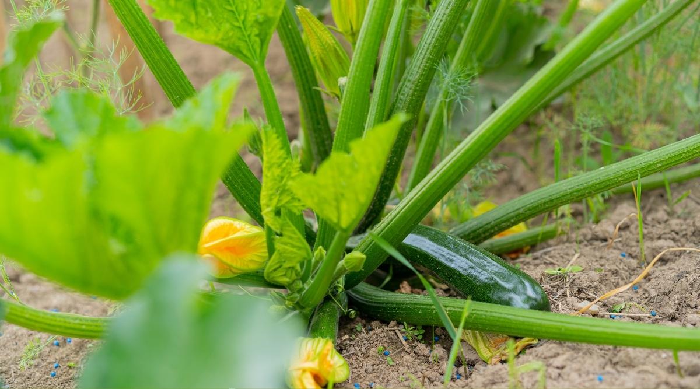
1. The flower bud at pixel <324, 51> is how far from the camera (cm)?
90.2
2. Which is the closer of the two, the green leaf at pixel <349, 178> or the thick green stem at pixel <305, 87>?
green leaf
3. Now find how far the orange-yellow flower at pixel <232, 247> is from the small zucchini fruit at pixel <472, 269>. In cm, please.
21.1
